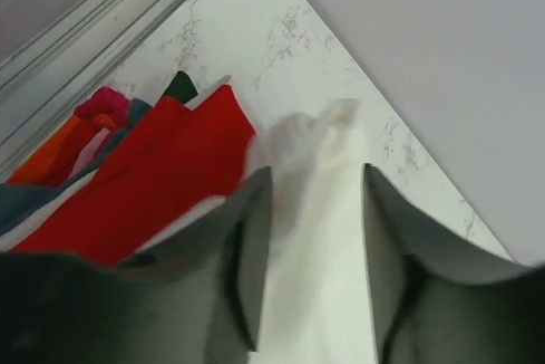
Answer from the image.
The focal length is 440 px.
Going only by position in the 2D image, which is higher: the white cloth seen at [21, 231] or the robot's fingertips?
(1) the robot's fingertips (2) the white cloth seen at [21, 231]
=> 1
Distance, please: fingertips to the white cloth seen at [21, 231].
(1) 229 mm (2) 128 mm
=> 2
